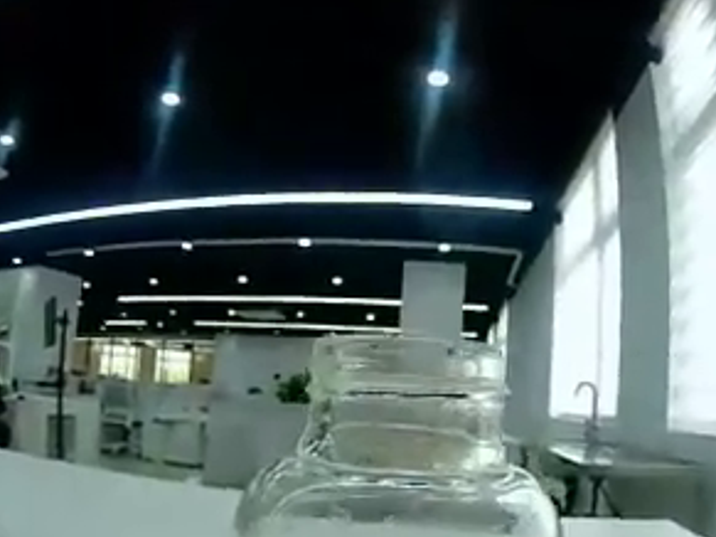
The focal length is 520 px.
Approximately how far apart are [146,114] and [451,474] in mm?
4121

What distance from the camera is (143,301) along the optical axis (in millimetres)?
5028

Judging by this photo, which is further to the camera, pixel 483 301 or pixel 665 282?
pixel 483 301

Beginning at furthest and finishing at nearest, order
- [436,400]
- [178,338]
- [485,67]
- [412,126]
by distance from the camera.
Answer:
[178,338] → [412,126] → [485,67] → [436,400]

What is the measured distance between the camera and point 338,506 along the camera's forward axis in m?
0.075

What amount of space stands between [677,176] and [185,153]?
355.7cm

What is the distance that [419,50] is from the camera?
3062 mm

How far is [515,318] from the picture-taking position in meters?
4.847

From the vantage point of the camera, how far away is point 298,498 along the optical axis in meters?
0.078

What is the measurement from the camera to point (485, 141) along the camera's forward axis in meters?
3.791

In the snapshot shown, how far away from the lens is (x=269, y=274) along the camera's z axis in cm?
505.4

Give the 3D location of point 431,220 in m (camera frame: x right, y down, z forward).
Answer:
(0.676, -0.458, 4.842)

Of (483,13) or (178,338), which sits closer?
(483,13)

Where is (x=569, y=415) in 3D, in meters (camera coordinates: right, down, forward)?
(1.411, 0.938, 3.169)

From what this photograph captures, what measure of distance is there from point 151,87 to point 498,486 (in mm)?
3893

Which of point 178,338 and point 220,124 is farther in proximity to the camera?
point 178,338

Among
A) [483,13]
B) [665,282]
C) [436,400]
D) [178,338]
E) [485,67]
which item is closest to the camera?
[436,400]

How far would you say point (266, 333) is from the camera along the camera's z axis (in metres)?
4.732

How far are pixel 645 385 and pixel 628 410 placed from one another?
0.671 feet

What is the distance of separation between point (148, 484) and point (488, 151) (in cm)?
358.0

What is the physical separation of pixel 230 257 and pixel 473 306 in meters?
2.440

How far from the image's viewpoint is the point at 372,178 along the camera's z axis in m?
4.341

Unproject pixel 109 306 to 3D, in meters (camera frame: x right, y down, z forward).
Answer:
(-2.588, 0.274, 5.012)
